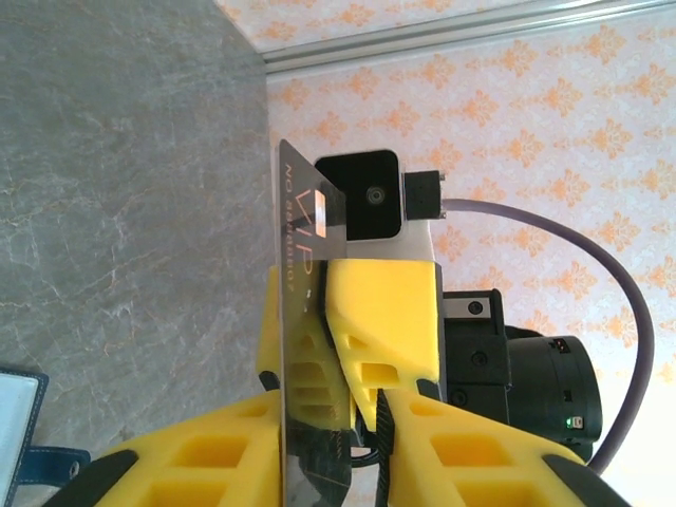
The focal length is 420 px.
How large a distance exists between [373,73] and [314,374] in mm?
700

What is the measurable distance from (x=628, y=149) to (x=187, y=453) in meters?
0.721

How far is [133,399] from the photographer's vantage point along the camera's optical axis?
343 millimetres

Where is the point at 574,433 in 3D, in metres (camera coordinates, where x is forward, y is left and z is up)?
(0.206, -0.121, -0.090)

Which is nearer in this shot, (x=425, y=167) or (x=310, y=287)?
(x=310, y=287)

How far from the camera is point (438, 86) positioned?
0.672 m

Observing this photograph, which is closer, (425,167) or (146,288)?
(146,288)

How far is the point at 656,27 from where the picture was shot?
589 millimetres

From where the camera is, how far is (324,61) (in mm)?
703

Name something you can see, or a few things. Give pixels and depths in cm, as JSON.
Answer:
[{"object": "credit card", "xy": [304, 275], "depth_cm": 9.0}]

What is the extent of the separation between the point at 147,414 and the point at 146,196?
0.630ft

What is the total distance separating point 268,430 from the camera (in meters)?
0.071

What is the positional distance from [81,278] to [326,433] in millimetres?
273

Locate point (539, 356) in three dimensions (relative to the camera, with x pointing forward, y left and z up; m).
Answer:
(0.216, -0.108, -0.053)

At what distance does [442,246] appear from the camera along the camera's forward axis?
662mm

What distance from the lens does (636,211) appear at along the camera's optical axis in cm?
59.2

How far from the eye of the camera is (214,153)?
19.82 inches

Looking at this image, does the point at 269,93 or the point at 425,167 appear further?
the point at 269,93
